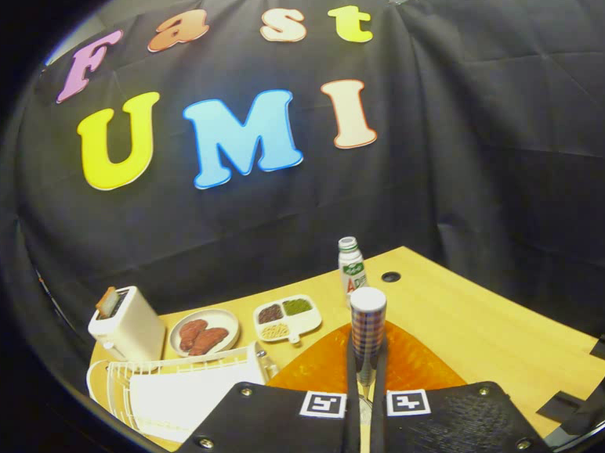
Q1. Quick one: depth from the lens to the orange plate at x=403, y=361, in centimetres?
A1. The depth is 9 cm.

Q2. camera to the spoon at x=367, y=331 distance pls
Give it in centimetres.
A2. The camera is 9 cm from the spoon at x=367, y=331.

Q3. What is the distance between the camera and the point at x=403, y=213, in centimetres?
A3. It's roughly 93 cm from the lens.

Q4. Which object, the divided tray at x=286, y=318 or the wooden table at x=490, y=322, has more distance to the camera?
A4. The divided tray lies farther out.

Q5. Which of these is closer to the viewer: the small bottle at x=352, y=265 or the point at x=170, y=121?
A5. The nearer one is the small bottle at x=352, y=265.

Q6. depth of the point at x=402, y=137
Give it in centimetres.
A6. About 87 cm from the camera.

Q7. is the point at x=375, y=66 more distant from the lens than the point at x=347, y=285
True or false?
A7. True

